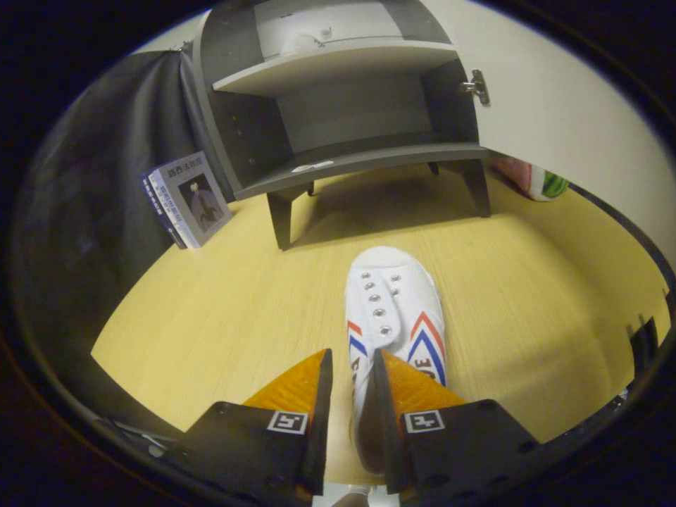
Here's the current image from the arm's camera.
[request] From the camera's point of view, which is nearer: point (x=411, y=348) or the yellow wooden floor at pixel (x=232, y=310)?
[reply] point (x=411, y=348)
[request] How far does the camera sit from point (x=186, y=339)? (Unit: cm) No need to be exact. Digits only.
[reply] 25
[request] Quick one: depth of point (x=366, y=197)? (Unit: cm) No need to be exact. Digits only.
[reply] 46
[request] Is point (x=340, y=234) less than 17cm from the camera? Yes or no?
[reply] no
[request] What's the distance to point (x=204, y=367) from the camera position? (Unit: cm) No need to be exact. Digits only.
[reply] 21
